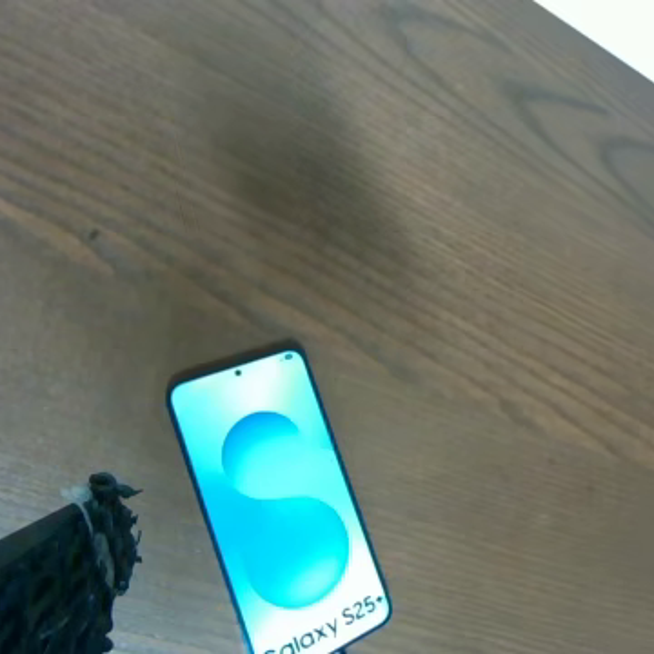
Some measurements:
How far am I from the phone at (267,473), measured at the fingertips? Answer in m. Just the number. 0.224
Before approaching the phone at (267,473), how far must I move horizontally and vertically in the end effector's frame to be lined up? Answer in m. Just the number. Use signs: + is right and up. -0.074, -0.128
